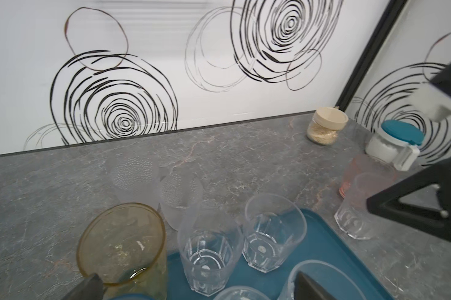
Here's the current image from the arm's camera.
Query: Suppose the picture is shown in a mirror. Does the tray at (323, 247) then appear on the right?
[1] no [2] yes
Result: 1
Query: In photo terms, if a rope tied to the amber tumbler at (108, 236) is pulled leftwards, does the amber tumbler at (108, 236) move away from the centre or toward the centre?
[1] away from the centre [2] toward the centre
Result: 1
